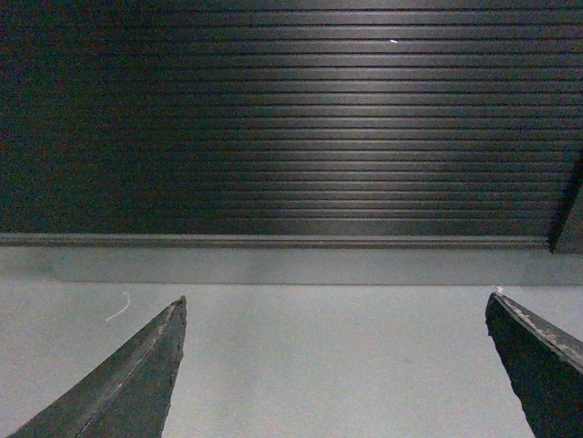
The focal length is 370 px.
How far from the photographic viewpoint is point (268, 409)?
2.206 ft

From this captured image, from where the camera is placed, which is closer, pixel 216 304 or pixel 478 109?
pixel 478 109

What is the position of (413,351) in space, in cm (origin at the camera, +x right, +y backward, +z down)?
(24.0, -77.6, 26.7)

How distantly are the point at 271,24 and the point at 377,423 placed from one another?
2.417 feet

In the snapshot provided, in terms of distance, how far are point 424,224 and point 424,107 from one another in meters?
0.255

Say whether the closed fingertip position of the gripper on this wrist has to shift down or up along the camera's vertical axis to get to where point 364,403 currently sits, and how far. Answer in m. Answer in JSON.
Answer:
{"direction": "down", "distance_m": 0.310}

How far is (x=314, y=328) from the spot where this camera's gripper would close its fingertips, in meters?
0.766

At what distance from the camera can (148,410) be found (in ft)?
0.263

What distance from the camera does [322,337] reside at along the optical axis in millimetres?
815

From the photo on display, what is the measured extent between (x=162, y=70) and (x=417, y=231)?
0.615 meters

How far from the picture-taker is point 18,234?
89.1cm

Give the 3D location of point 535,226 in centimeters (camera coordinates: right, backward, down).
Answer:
(53.7, -83.2, 0.1)

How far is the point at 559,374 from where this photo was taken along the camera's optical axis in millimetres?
74

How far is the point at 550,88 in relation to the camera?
2.261 feet

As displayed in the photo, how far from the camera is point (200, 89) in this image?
67.7cm

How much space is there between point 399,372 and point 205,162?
1.897 feet

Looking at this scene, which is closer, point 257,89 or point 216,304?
point 257,89

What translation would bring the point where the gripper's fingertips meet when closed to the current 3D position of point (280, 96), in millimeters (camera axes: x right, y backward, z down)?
(-46, -572, -263)

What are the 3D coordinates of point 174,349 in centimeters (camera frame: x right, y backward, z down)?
(-3.2, -9.2, 3.1)

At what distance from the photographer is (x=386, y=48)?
2.170ft

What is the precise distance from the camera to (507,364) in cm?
9.0

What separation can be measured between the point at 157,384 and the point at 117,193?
0.799 m

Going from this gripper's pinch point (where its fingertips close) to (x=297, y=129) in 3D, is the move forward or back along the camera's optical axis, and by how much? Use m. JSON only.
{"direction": "forward", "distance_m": 0.607}

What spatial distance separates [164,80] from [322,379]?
0.653m
